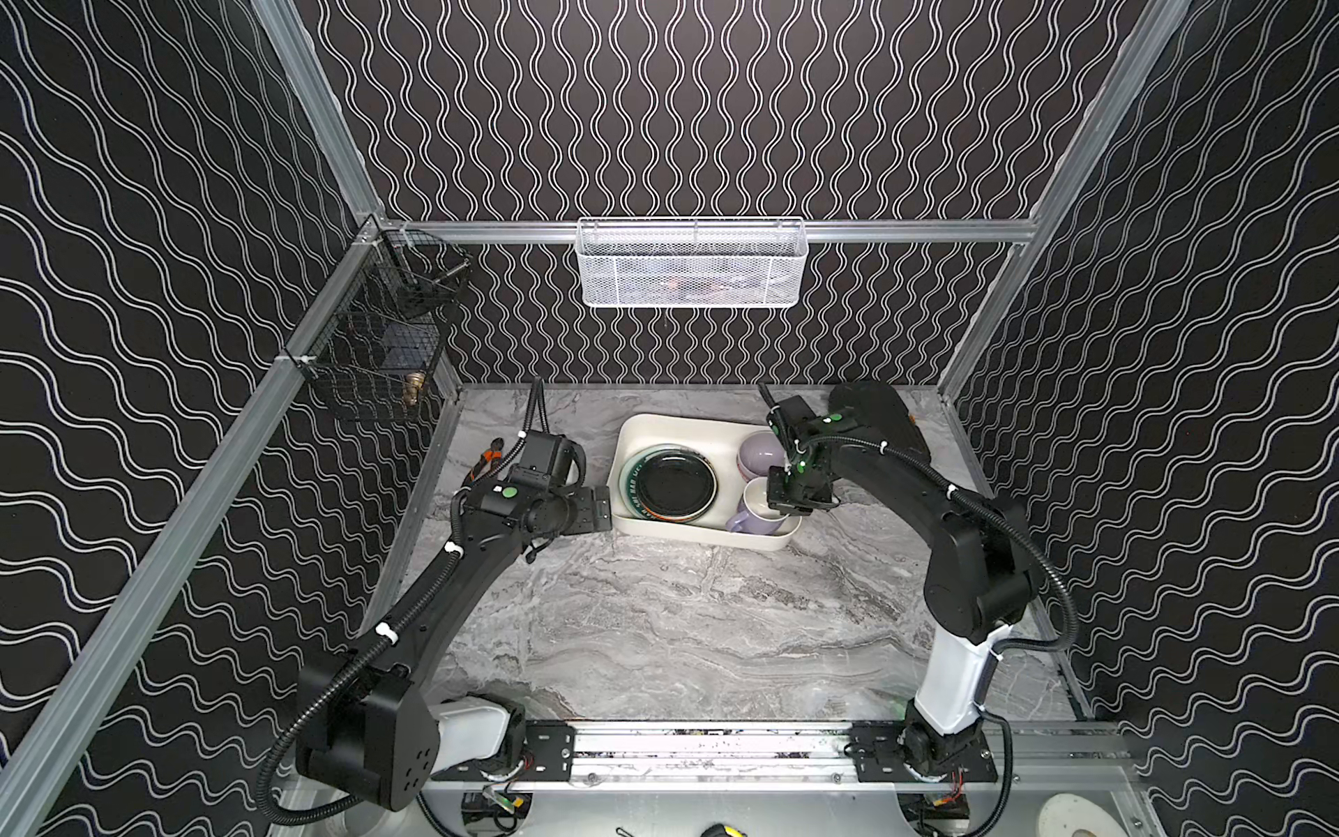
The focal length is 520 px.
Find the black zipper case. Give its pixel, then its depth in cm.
(887, 407), 111.0 cm
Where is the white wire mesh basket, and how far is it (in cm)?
(755, 267), 96.3 cm
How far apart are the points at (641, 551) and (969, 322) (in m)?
0.849
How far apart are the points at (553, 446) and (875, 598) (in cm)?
63.1
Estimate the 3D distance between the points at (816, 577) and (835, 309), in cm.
56.0
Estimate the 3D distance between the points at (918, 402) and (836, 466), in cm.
67.5
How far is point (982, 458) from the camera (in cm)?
114.4
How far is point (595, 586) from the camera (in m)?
0.923
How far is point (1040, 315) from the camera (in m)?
0.955
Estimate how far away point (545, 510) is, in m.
0.604
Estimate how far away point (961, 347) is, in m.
1.168
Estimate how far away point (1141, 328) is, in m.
0.736
